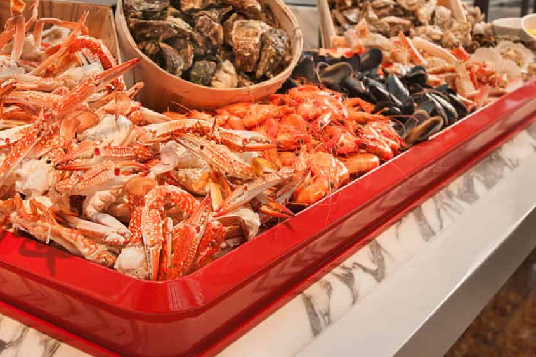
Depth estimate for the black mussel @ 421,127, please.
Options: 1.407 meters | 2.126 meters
1.407 meters
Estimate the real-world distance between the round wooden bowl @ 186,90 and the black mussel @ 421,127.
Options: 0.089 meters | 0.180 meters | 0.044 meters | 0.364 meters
0.364 meters
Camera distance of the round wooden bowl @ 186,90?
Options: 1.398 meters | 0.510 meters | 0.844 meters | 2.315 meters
1.398 meters
